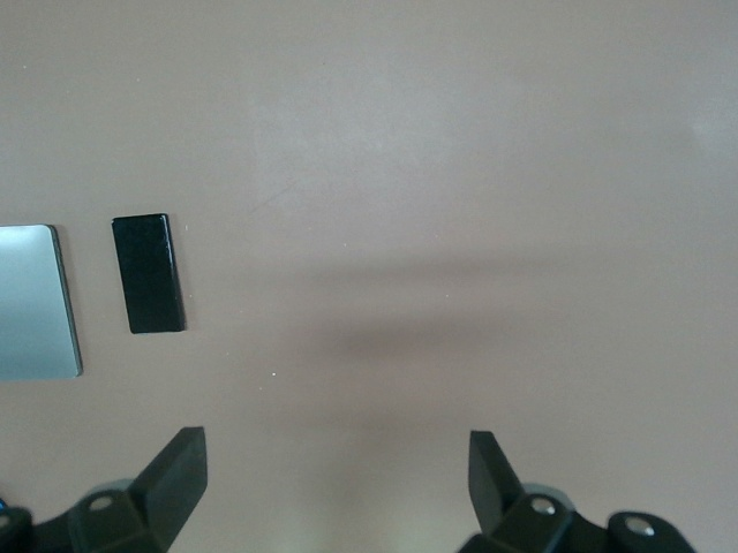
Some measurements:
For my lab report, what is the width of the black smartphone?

7.3 cm.

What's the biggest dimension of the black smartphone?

15.8 cm.

